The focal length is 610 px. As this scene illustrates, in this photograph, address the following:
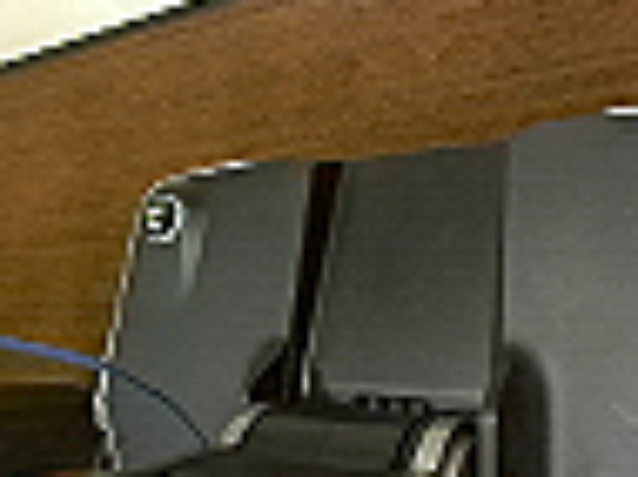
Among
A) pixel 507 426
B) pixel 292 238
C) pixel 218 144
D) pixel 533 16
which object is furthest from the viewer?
pixel 218 144

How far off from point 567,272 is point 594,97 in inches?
14.57

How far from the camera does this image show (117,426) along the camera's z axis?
0.62 meters

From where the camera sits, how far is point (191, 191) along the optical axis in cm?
66.0

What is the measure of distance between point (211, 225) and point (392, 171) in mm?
193

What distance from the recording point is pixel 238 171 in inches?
25.09

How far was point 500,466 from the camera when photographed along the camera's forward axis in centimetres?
40.3

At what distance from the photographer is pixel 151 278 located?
2.163ft

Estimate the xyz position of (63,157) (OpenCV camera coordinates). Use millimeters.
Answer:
(-461, -146, 1178)

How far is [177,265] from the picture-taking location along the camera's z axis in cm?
64.4

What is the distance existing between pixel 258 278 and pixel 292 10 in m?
0.54

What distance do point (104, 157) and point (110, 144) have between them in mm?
26

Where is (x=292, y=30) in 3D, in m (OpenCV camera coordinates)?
(-0.037, -0.315, 0.943)

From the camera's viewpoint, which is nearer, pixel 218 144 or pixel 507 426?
pixel 507 426

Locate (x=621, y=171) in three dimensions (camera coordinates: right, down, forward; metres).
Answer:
(0.222, -0.050, 0.426)

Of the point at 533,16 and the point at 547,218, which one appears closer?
the point at 547,218

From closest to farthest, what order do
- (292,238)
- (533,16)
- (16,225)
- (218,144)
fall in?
(292,238) < (533,16) < (218,144) < (16,225)

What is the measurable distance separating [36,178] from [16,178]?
0.06 m

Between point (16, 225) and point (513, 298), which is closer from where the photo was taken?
point (513, 298)

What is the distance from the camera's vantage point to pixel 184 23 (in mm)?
1069

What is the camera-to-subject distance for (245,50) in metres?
1.00

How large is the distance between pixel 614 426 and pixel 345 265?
27.7 cm

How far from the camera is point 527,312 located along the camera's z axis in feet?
1.41
